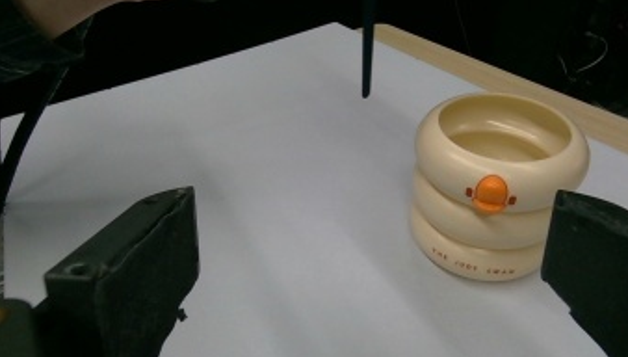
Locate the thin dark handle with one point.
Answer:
(366, 26)

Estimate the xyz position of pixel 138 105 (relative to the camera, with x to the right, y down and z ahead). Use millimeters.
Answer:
(-217, -91, 507)

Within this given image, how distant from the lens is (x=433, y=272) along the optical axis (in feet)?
0.93

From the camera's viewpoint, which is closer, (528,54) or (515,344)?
(515,344)

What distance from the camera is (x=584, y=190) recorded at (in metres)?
0.33

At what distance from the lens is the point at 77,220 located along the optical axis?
0.36 metres

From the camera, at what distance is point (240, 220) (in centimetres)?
34.2

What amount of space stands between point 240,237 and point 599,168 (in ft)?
1.06

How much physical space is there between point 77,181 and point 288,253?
0.782 ft

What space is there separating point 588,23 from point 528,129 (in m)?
1.62

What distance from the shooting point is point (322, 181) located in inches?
14.63

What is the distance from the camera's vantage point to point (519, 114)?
0.28 m

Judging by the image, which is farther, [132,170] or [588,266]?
[132,170]

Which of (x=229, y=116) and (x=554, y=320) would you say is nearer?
(x=554, y=320)

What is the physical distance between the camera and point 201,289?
29.3cm

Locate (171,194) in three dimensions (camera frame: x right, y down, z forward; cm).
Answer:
(-3.0, 0.3, 8.6)

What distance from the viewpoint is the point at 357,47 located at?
59.1cm

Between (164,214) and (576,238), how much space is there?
0.08 metres
